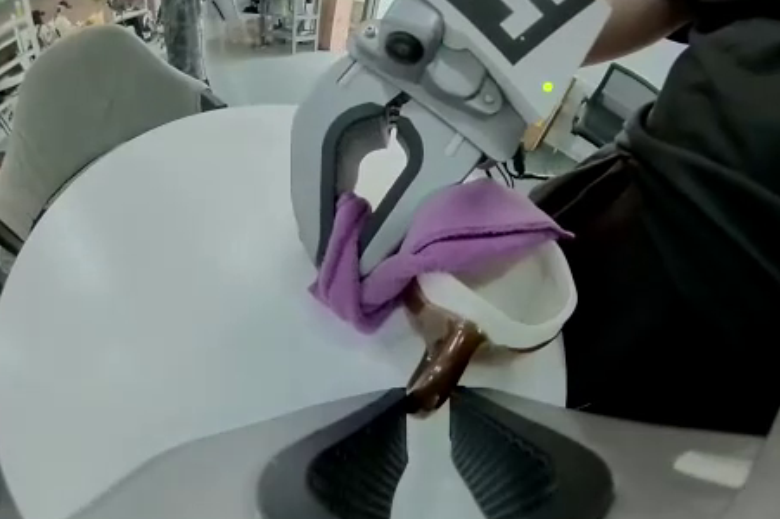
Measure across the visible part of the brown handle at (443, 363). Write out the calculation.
Physical span ≈ 4.9 cm
Edges: (412, 414), (470, 321)
Span in pixels = sqrt((470 - 412)^2 + (414 - 321)^2) = 110 px
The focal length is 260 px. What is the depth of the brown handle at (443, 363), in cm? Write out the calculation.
Depth = focal length * physical span / span in pixels = 260 * 4.9 / 110 = 11.6 cm
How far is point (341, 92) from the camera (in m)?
0.115
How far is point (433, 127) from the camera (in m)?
0.125
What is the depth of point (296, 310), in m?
0.163
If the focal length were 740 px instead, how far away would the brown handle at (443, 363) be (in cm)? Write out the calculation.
Depth = focal length * physical span / span in pixels = 740 * 4.9 / 110 = 33.0 cm
